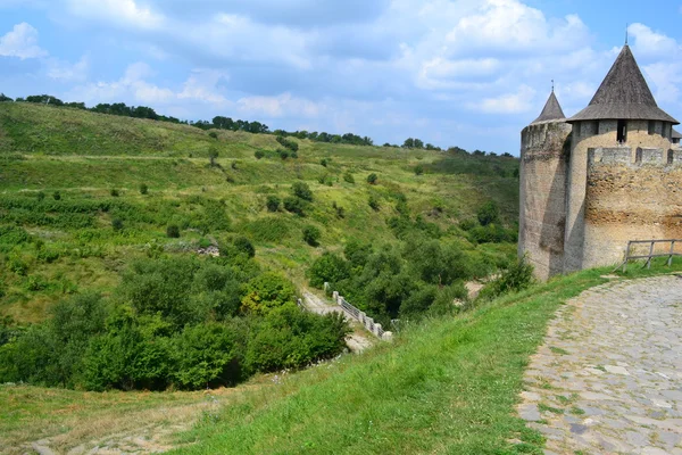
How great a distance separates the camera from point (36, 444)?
341 inches

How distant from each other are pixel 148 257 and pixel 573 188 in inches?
977

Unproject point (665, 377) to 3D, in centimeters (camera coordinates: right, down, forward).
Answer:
(351, 162, 604)

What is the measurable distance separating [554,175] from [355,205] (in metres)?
39.5

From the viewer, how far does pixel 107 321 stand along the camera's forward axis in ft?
66.0

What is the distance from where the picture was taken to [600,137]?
15.4 metres

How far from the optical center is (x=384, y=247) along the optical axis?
141 feet

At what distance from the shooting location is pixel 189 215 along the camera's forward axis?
4300cm

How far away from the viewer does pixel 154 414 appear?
1023 cm

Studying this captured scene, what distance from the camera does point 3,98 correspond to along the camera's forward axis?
2923 inches

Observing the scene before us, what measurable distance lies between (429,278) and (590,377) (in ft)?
93.0

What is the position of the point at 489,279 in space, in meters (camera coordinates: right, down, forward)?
(8.87, 3.09, 33.44)

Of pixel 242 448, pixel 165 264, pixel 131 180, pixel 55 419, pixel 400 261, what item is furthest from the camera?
pixel 131 180

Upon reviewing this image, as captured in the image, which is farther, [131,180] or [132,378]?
[131,180]

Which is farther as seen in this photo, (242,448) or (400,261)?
(400,261)

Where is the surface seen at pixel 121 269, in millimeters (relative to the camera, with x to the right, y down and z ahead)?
(-12323, 2324, 31312)

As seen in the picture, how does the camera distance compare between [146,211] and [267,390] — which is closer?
[267,390]

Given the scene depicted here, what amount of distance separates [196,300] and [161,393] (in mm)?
7260

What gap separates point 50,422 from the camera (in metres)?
10.4

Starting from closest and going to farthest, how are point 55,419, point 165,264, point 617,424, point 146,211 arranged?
point 617,424, point 55,419, point 165,264, point 146,211

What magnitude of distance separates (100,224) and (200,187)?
14.4m

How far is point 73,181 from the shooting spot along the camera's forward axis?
1815 inches

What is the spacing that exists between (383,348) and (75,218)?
113 feet
